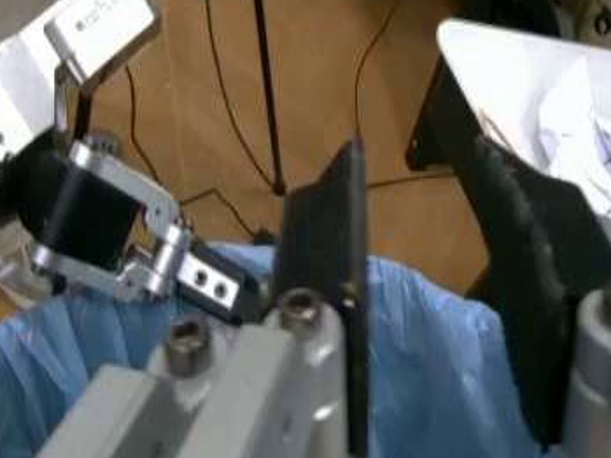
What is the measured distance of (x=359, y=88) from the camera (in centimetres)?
182.0

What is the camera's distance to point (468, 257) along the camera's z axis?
1.510 meters

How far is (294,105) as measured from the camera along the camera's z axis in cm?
168.6

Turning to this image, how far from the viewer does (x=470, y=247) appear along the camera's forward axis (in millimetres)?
1533

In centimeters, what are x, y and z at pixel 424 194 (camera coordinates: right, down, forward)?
(34.5, -7.4, 161.9)

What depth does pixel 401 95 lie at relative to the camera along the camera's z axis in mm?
1863

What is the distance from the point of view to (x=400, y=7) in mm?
2204

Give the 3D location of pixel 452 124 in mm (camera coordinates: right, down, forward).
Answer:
(102, -54, 385)

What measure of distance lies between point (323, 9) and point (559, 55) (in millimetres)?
1680

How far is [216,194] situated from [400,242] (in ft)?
1.566

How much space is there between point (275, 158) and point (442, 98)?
1.017m

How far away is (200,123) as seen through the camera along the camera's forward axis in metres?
1.542

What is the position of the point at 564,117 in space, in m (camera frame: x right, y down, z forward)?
(0.169, -0.054, 0.354)

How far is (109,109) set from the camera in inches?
58.01

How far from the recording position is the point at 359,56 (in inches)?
75.90
